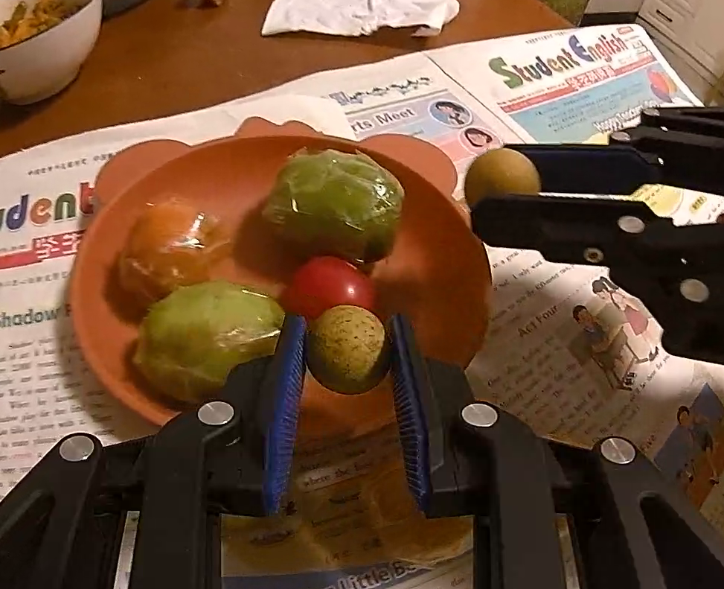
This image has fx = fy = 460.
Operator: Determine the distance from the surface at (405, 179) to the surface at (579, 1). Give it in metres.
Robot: 2.425 metres
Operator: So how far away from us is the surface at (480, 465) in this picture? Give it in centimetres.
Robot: 7.6 centimetres
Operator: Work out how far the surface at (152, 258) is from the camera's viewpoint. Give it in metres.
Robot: 0.143 metres
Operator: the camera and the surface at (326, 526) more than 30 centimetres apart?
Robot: nope
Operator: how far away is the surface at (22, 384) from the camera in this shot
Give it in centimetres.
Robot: 14.5 centimetres
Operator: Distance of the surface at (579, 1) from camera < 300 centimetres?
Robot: yep
